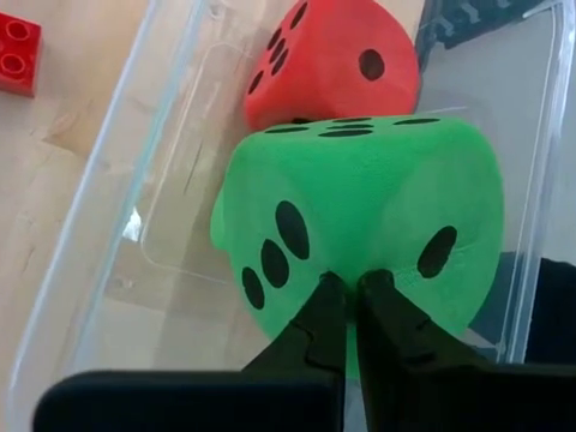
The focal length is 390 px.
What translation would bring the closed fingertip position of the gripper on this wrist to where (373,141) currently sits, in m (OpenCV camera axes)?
(0.009, -0.041, 0.001)

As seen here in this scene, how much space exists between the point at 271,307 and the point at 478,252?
0.074 metres

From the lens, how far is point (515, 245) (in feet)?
0.630

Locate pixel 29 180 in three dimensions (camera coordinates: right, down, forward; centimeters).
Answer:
(-13.3, -1.8, 20.6)

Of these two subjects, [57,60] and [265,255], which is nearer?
[265,255]

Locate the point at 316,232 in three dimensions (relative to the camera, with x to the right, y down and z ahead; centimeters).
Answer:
(0.8, 0.5, 10.8)

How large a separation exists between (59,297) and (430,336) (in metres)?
0.207

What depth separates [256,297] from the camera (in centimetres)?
14.3

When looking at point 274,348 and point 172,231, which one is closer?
point 274,348

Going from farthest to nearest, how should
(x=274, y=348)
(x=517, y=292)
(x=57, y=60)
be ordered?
(x=57, y=60) > (x=517, y=292) > (x=274, y=348)

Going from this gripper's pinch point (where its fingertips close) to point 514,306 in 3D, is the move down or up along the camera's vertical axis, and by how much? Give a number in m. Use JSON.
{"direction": "down", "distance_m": 0.023}

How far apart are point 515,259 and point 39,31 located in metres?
0.260

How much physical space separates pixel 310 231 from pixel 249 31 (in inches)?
8.12

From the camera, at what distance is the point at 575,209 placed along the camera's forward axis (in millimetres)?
2044

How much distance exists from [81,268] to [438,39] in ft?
0.965

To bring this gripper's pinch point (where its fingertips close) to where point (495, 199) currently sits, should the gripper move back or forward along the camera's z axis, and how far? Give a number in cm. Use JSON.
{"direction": "forward", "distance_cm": 2.2}

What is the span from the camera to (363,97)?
0.693ft

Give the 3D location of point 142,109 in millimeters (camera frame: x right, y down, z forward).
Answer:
(-85, -62, 233)

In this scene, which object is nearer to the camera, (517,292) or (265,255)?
(265,255)

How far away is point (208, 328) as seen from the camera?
25.1cm

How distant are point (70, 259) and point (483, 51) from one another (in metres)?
0.283

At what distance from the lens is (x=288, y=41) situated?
0.219 m

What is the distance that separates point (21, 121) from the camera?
0.204 m

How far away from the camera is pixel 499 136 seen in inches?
8.70

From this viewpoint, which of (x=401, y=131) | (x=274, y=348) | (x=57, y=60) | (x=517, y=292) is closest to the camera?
(x=274, y=348)

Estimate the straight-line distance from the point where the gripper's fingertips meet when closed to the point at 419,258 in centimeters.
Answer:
2.6

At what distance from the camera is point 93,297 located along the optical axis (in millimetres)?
219
